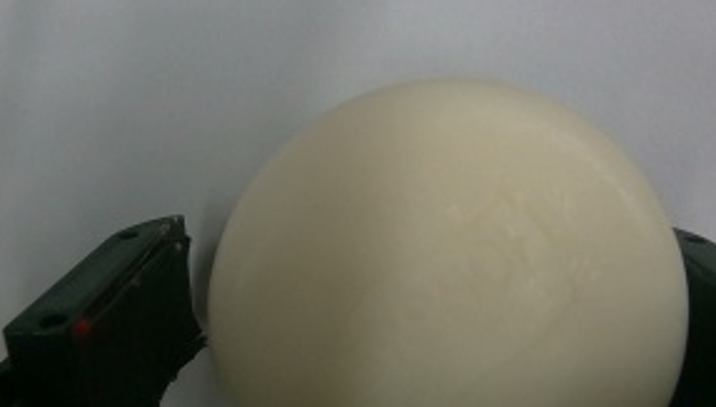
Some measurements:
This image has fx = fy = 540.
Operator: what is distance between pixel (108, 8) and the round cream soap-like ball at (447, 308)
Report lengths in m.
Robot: 0.091 m
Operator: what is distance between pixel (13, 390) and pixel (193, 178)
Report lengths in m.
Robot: 0.055 m
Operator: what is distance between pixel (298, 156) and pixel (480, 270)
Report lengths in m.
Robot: 0.028 m
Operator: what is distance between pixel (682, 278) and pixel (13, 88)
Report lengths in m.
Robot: 0.123 m
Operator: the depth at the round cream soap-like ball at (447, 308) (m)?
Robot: 0.064 m
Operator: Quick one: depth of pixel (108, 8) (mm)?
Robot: 109 mm
